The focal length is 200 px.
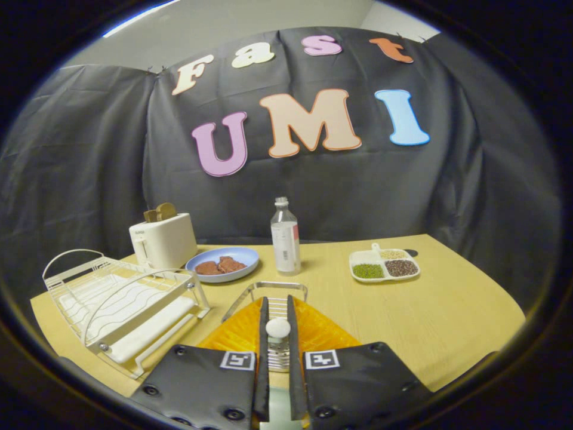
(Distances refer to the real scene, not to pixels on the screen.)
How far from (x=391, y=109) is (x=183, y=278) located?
35.37 inches

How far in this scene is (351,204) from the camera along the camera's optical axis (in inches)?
27.34

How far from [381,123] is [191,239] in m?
0.84

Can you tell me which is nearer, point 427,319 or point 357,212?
point 427,319

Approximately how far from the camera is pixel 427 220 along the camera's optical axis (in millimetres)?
607

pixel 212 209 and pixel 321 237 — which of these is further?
pixel 212 209

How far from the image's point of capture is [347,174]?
0.68 m

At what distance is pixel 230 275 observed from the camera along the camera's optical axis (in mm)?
398

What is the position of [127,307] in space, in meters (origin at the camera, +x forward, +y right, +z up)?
(0.245, -0.316, -0.209)

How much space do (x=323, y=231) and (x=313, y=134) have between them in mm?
433

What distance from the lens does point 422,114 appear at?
541mm

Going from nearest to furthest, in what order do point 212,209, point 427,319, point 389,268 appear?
point 427,319
point 389,268
point 212,209

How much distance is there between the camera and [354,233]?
27.80 inches

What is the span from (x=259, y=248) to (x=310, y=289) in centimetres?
30.0

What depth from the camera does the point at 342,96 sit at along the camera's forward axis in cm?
62.5

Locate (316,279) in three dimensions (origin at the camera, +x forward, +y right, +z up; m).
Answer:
(0.401, 0.065, -0.159)

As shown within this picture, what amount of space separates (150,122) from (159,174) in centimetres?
44.3

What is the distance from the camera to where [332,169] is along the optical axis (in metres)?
0.69

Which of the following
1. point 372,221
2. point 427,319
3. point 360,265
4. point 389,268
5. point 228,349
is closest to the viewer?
point 228,349

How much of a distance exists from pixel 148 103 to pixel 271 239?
132.8 centimetres

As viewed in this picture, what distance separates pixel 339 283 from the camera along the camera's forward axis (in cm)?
36.6

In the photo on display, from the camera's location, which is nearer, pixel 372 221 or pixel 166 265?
pixel 166 265

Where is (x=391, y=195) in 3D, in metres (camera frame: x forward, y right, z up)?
(0.640, 0.383, 0.085)
